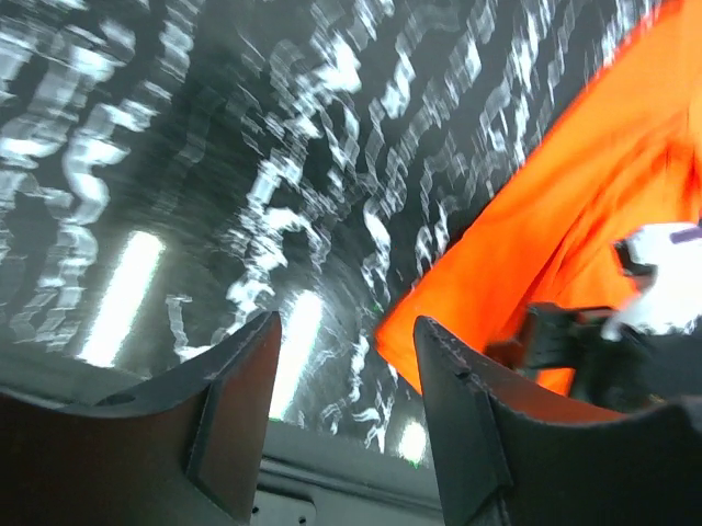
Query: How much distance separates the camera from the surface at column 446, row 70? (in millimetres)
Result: Around 385 millimetres.
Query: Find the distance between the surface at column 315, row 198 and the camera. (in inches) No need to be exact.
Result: 14 inches.
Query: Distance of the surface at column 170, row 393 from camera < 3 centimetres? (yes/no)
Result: No
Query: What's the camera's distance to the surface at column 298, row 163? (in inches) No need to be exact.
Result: About 14 inches.
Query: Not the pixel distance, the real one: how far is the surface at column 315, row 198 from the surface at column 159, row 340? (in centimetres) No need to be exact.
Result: They're about 16 centimetres apart.
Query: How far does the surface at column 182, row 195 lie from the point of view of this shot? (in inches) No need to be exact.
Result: 12 inches or so.
